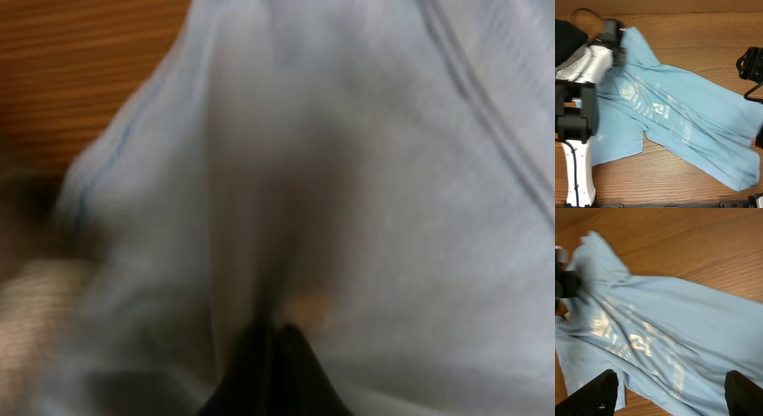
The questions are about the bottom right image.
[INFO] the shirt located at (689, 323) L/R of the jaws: right
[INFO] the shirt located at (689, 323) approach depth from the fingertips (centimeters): 32.4
